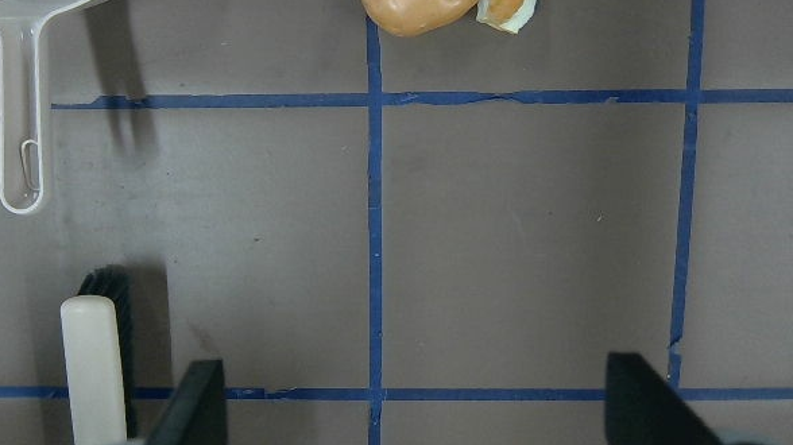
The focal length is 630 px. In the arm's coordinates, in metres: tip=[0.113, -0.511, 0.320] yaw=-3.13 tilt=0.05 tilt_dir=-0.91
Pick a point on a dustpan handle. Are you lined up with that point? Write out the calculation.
Dustpan handle: pixel (24, 95)
Spot straight below the gripper: (393, 189)
Error right in the picture ≈ -0.238 m
Error up in the picture ≈ 0.077 m
Picture right, in the arm's axes = (cos(yaw), sin(yaw)) = (cos(-3.13), sin(-3.13)) = (-1.000, -0.012)
Picture up, in the arm's axes = (-sin(yaw), cos(yaw)) = (0.012, -1.000)
Move = error right · picture right + error up · picture up = -0.238 · (-1.000, -0.012) + 0.077 · (0.012, -1.000) = (0.239, -0.074) m
Goal = tip + move = (0.113, -0.511) + (0.239, -0.074) = (0.352, -0.585) m
Length of the move = √(0.239² + (-0.074)²) = 0.250 m
Lined up (within 0.02 m)? 0.250 ≥ 0.02, so no
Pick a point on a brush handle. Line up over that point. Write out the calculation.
Brush handle: pixel (89, 331)
Spot straight below the gripper: (393, 189)
Error right in the picture ≈ -0.219 m
Error up in the picture ≈ -0.092 m
Picture right, in the arm's axes = (cos(yaw), sin(yaw)) = (cos(-3.13), sin(-3.13)) = (-1.000, -0.012)
Picture up, in the arm's axes = (-sin(yaw), cos(yaw)) = (0.012, -1.000)
Move = error right · picture right + error up · picture up = -0.219 · (-1.000, -0.012) + (-0.092) · (0.012, -1.000) = (0.218, 0.095) m
Goal = tip + move = (0.113, -0.511) + (0.218, 0.095) = (0.331, -0.416) m
Length of the move = √(0.218² + 0.095²) = 0.238 m
Lined up before the move (within 0.02 m)? 0.238 ≥ 0.02, so no
